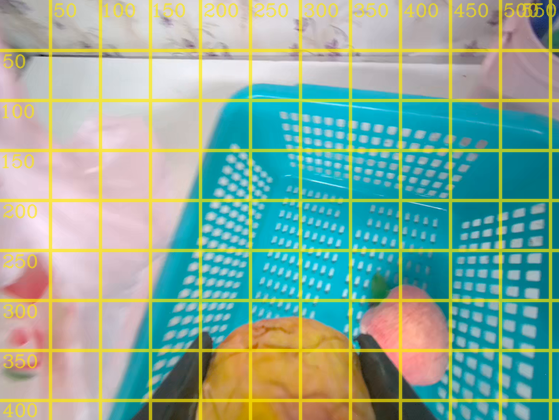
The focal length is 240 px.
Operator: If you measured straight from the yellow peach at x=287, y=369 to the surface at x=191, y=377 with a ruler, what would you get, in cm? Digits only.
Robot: 2.6
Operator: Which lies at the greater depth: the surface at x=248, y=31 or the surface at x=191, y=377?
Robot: surface at x=248, y=31
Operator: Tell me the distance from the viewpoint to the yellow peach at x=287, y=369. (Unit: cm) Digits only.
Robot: 7.0
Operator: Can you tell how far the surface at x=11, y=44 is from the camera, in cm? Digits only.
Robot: 50.2
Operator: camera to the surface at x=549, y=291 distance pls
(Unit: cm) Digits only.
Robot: 14.0
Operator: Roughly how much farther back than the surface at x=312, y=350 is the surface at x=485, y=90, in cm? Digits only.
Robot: 14.1
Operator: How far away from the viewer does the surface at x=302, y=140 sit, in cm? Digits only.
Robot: 24.5
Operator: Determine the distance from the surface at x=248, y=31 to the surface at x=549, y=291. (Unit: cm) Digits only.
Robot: 43.0
